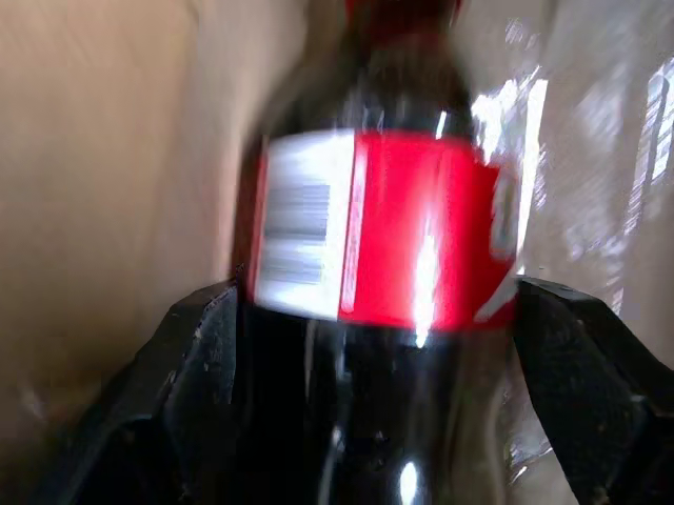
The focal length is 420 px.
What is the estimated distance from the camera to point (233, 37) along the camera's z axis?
107 millimetres

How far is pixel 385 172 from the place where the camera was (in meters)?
0.074

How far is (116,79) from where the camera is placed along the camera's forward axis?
0.090 meters

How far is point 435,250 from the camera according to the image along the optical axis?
0.251ft

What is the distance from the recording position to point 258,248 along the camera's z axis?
0.279ft

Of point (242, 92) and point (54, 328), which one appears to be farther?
point (242, 92)

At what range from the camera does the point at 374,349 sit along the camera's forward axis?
2.88 inches

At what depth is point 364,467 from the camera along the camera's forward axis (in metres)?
0.076

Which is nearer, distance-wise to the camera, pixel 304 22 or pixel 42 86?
pixel 42 86

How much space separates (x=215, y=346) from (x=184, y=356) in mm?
11

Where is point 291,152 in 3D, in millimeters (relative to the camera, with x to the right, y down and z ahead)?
(-8, -20, 80)

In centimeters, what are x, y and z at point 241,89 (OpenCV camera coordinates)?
(-2.3, -4.3, 10.8)

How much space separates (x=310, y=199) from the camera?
0.077 metres

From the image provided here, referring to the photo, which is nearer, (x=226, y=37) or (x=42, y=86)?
(x=42, y=86)

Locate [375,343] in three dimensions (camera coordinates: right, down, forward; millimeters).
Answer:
(8, 16, 73)

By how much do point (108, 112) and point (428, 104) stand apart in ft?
0.222

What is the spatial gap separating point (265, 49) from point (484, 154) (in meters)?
0.069

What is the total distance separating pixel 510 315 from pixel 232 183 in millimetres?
72

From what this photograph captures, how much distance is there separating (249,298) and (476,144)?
0.178 ft

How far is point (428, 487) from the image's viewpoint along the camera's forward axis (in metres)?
0.082

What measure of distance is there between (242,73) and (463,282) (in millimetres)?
78
